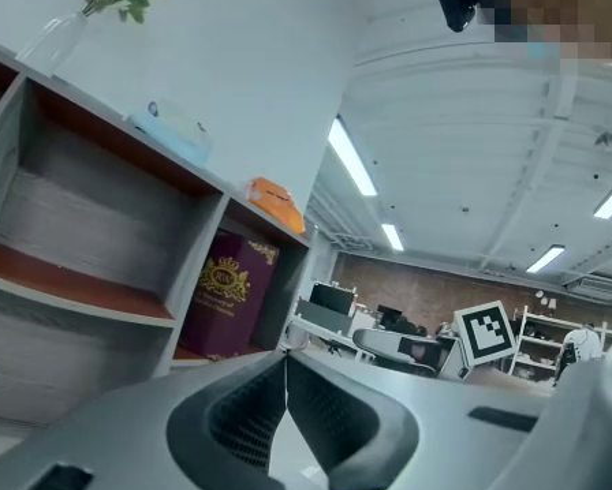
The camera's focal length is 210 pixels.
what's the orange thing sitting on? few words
on top of the shelf unit
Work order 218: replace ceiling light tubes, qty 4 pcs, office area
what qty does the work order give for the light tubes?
4 pcs
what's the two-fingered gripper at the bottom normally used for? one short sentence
It's used to grasp and hold objects.
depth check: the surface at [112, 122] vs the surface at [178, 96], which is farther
surface at [178, 96]
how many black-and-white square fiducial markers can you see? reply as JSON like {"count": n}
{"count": 1}
